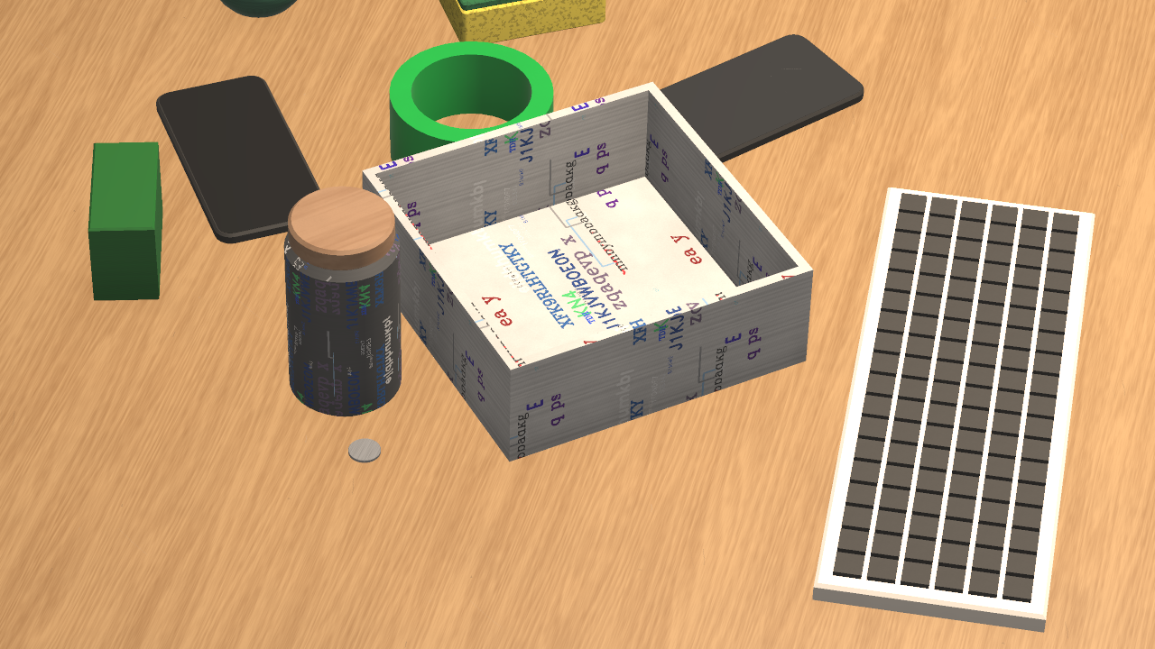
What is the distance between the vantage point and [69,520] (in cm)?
219.2

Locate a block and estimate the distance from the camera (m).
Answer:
(125, 221), 2.301 m

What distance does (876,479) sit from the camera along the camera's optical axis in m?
2.206

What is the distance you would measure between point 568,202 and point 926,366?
0.268 meters

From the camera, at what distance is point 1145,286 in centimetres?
236.4

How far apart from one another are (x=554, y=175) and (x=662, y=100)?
0.270ft

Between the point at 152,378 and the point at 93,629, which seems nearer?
the point at 93,629

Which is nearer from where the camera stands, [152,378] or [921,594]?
[921,594]

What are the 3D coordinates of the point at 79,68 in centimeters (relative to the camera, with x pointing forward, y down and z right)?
(250.5, -16.7, -32.4)

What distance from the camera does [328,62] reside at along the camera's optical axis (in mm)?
2515

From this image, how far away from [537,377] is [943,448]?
24.0 cm

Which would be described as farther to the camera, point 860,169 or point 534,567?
point 860,169

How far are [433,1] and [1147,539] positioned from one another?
65.5 cm

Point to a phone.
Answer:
[237,156]

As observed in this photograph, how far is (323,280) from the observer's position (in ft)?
7.167

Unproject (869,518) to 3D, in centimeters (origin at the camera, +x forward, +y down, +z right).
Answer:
(218.2, 11.0, 16.6)

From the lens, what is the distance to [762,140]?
2.454 m

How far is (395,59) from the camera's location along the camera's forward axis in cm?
251.8

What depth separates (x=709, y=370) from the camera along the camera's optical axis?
227.0 cm
